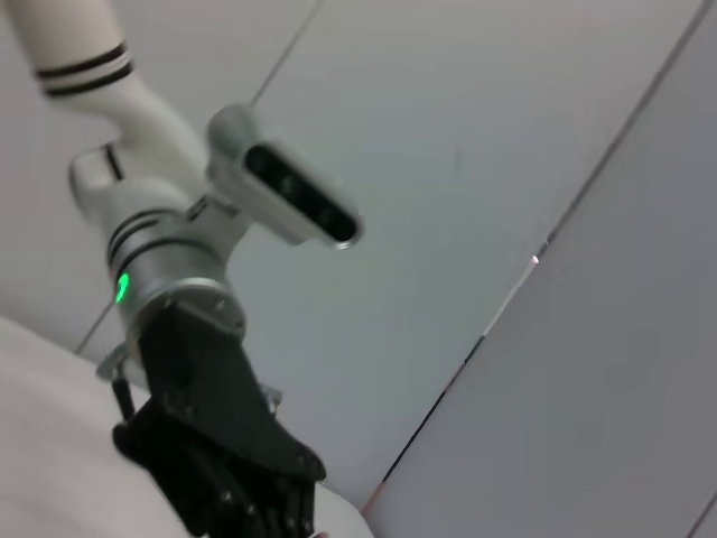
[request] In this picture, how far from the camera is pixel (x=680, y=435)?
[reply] About 0.622 m
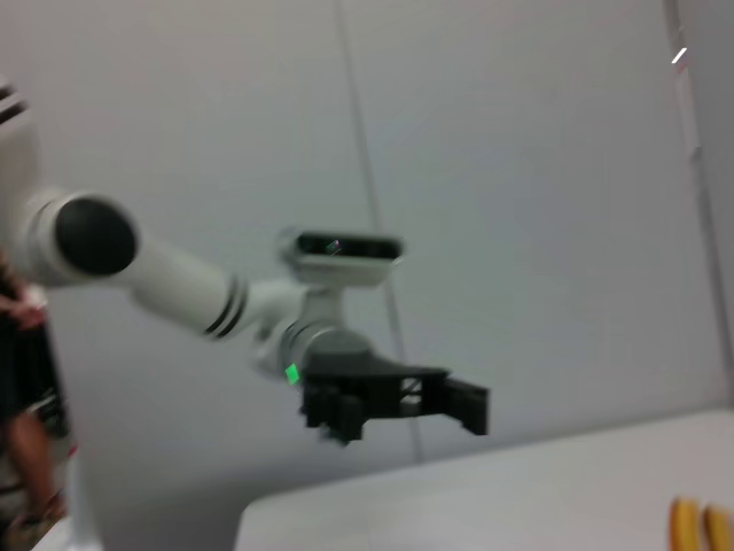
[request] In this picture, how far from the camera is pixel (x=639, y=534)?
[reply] About 0.592 m
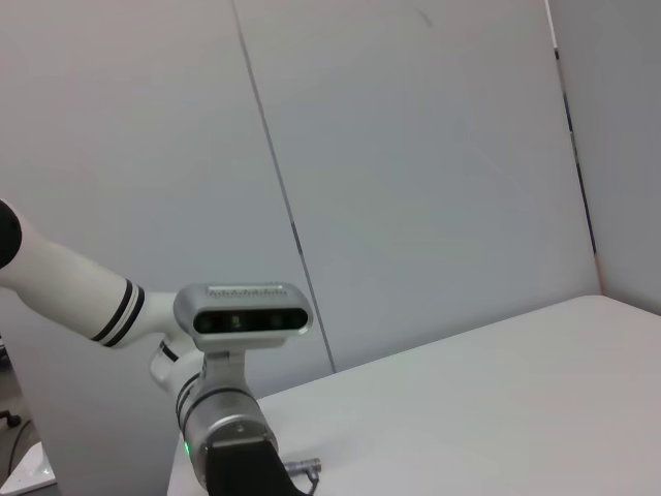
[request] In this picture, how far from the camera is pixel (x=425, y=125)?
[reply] About 0.877 m
